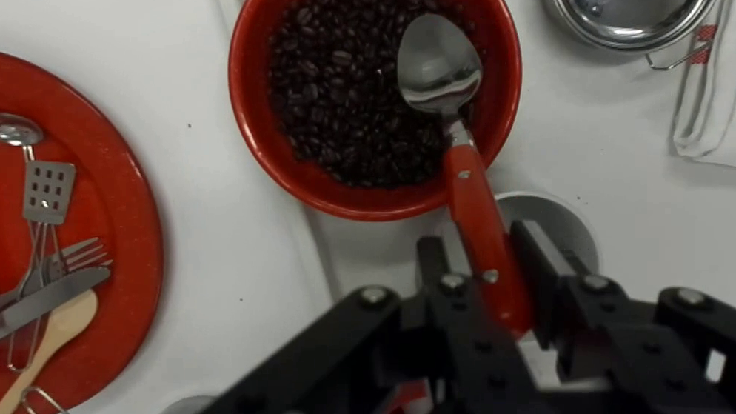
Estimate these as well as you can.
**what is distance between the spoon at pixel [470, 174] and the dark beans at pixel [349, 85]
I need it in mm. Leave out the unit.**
158

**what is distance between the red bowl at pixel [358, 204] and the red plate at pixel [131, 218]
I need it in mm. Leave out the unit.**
160

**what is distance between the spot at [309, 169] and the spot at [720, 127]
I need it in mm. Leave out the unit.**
245

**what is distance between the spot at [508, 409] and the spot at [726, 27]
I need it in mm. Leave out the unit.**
332

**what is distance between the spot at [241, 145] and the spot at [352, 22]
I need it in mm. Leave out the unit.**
113

